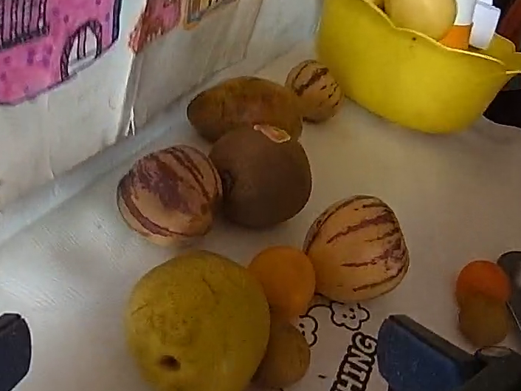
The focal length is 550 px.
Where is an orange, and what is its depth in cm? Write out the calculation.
Pixel: (282, 269)
Edge pixels: (270, 248), (304, 312)
Span in pixels = sqrt((304 - 270)^2 + (312 - 248)^2) = 72 px
Real span: about 3.4 cm
Depth = focal length * real span / span in pixels = 550 * 3.4 / 72 = 26.0 cm
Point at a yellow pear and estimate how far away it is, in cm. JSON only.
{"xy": [421, 2], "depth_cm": 35.9}
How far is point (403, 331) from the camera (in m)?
0.122
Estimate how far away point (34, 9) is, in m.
0.186
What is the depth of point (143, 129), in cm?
31.7
